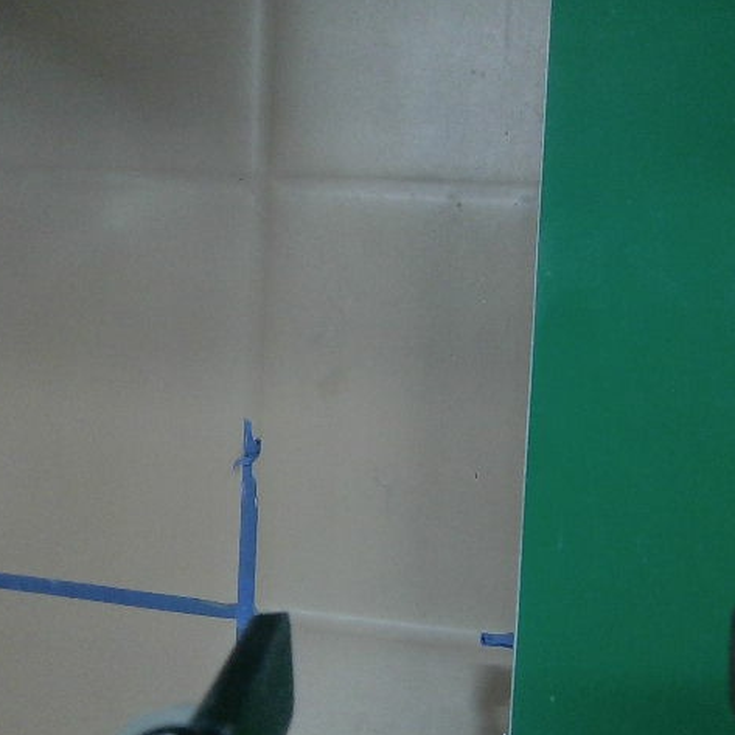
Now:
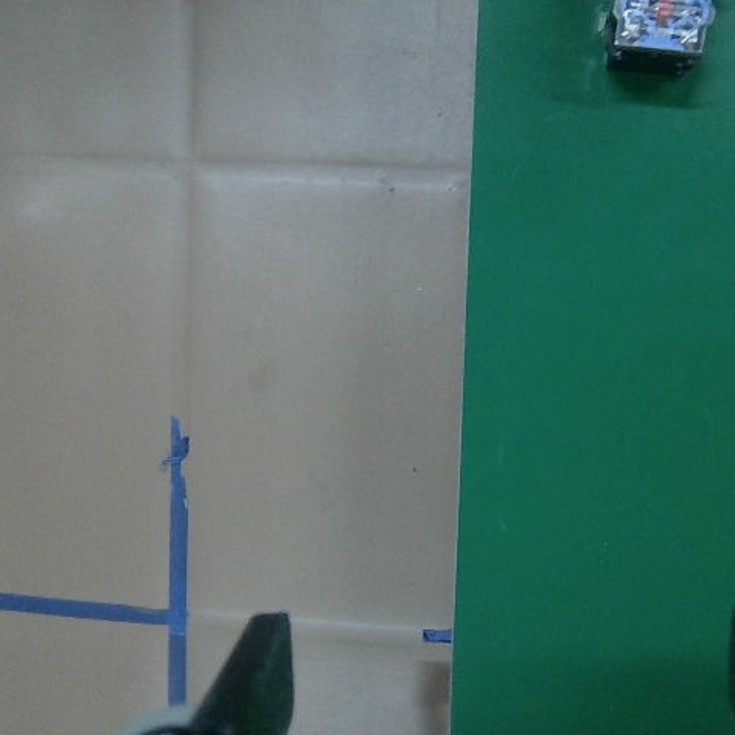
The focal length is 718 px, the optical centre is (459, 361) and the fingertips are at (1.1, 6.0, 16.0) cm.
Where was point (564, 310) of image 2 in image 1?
[631, 320]
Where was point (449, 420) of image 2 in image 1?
[512, 428]
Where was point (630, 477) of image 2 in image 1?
[692, 489]
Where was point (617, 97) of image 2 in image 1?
[686, 113]
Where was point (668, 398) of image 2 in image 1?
[732, 412]
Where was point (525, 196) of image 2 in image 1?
[594, 210]
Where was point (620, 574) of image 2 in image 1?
[680, 584]
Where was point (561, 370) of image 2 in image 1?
[627, 380]
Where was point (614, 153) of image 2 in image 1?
[682, 167]
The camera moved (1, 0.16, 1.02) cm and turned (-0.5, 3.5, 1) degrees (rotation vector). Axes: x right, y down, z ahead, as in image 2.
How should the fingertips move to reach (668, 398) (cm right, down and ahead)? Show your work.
In image 1: (732, 412)
Lens distortion: small
Corrected for the turn = (732, 412) rotated by (0.5, -3.5, -1) degrees = (684, 400)
Shift in x = 684 - 668 = 16 px
Pixels from centre = 684 - 459 = 225 px
Depth = (focal length * move right - pixels from centre * move ahead) / shift = (718 * 1 - 225 * 1.02) / 16 = (718 - 229.5) / 16 = 488.5 / 16 = 30.5 cm
Right of the camera = (x - centre x) * depth / focal length = (668 - 459) * 30.5 / 718 = 8.9 cm
Down from the camera = (y - centre y) * depth / focal length = (398 - 361) * 30.5 / 718 = 1.6 cm
From the fingertips = (right, down, depth) - fingertips = (8.9, 1.6, 30.5) - (1.1, 6.0, 16.0) = (7.8, -4.4, 14.5) cm
Would closing now pinch that exact spot? no
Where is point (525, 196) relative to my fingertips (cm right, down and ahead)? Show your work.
In image 1: (594, 210)
Lens distortion: small
Corrected for the turn = (594, 210) rotated by (0.5, -3.5, -1) degrees = (547, 203)
Shift in x = 547 - 525 = 22 px
Pixels from centre = 547 - 459 = 88 px
Depth = (focal length * move right - pixels from centre * move ahead) / shift = (718 * 1 - 88 * 1.02) / 22 = (718 - 89.76) / 22 = 628.24 / 22 = 28.6 cm
Right of the camera = (x - centre x) * depth / focal length = (525 - 459) * 28.6 / 718 = 2.6 cm
Down from the camera = (y - centre y) * depth / focal length = (196 - 361) * 28.6 / 718 = -6.6 cm
From the fingertips = (right, down, depth) - fingertips = (2.6, -6.6, 28.6) - (1.1, 6.0, 16.0) = (1.5, -12.6, 12.6) cm
Would closing now pinch that exact spot? no
